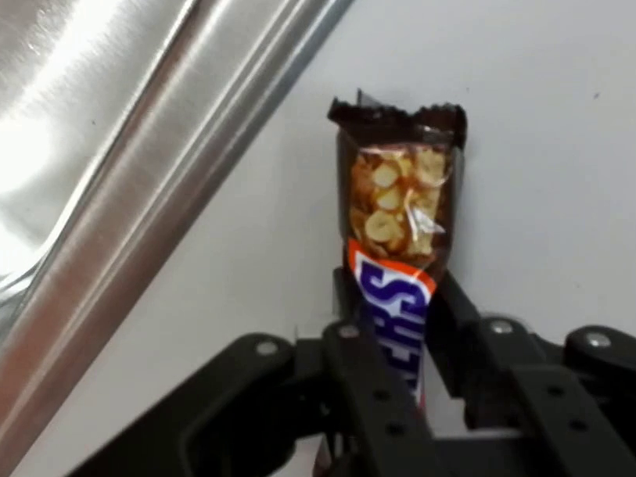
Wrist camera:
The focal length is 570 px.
The point at (544, 115) and the point at (125, 311): which one is nearer to the camera?
the point at (544, 115)
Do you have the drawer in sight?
no
What's the distance from my viewpoint to the point at (504, 267) (centimetres)? A rough figure will do. Spell it out.
seventeen centimetres
Find the brown packet and give the pixel.
(398, 196)
